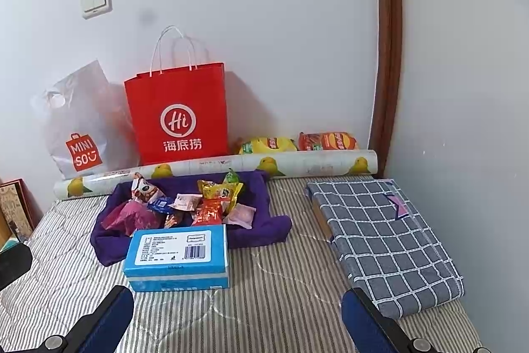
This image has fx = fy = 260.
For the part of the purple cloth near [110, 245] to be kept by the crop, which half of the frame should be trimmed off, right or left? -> Right.
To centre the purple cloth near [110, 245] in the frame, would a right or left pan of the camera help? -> Left.
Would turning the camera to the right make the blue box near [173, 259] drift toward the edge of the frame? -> Yes.
